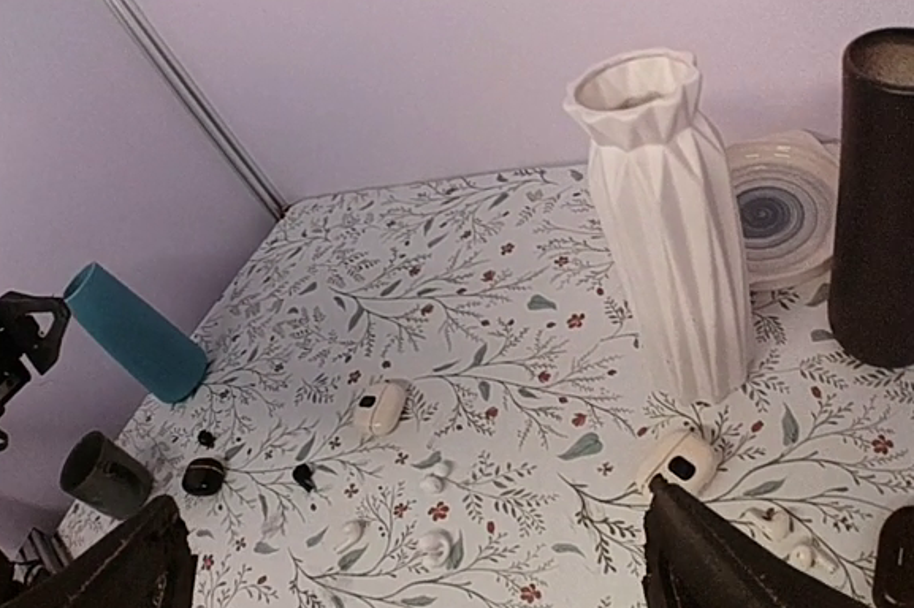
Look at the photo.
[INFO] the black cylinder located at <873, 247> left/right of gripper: Right
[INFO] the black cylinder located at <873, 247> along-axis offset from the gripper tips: 14 cm
